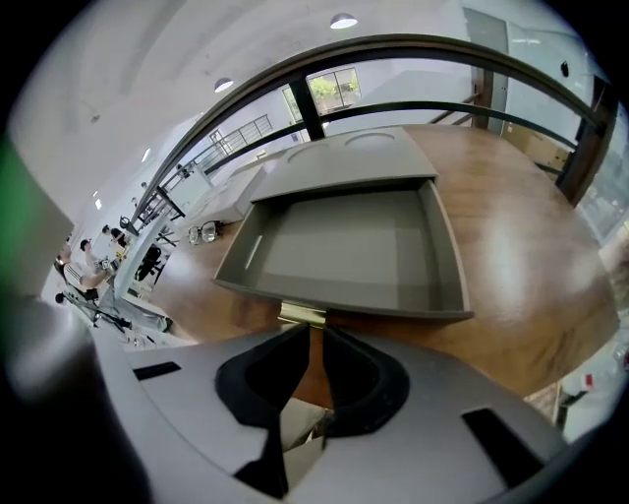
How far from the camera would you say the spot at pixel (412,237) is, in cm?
Maybe 14.1 centimetres.
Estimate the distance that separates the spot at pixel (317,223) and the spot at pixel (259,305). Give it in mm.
About 127 millimetres, straight-line.
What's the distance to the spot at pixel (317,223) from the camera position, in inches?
I'd say 7.7 inches.
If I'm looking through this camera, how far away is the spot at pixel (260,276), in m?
0.181 metres, roughly.
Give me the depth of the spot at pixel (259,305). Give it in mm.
The spot at pixel (259,305) sits about 166 millimetres away.
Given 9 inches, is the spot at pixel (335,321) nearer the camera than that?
Yes
